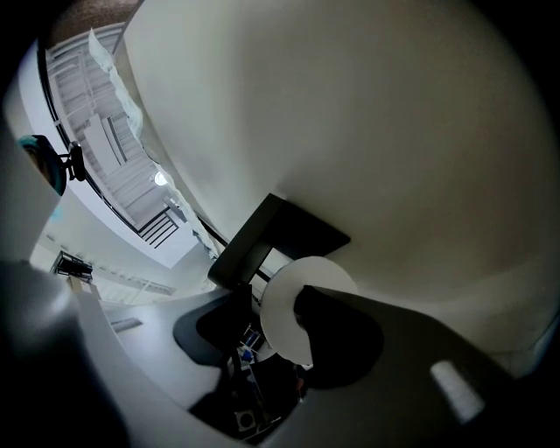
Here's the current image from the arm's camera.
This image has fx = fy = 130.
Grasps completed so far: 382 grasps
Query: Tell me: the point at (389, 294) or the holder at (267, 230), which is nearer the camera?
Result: the holder at (267, 230)
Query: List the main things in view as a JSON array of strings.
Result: ["gripper fingers", "round white object", "black angular object", "pale wall", "ceiling", "ceiling light"]
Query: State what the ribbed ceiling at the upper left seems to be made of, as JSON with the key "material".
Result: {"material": "metal"}
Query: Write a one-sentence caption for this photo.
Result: A wide-angle gripper view shows a round pale object between dark fingertips, with a plain wall behind it.
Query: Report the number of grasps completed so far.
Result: 382 grasps
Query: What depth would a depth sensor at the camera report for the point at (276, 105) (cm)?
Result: approximately 6.8 centimetres
